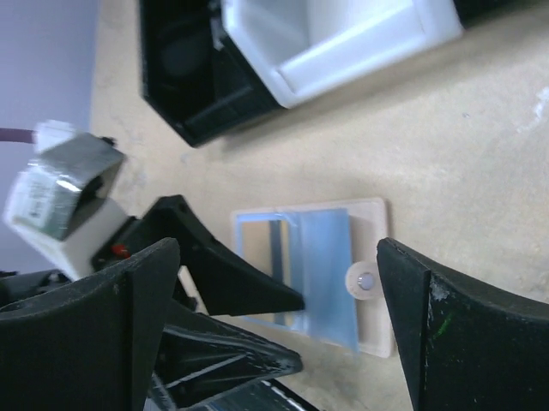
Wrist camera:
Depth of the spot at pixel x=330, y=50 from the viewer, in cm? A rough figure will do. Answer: 20 centimeters
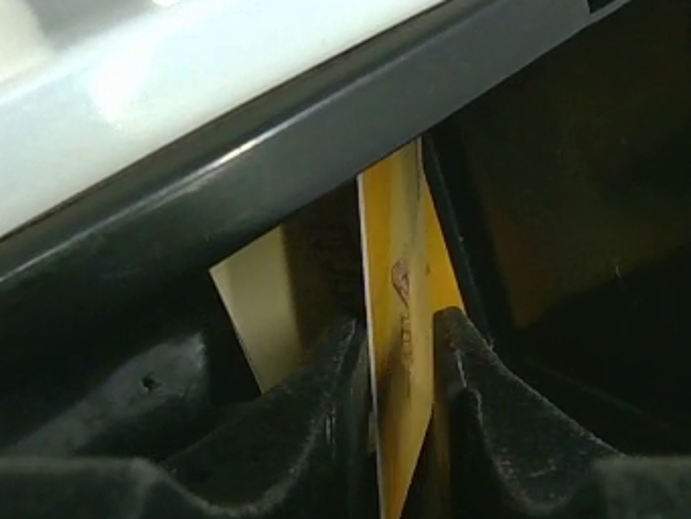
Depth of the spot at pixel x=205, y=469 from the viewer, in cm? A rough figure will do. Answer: 8 centimeters
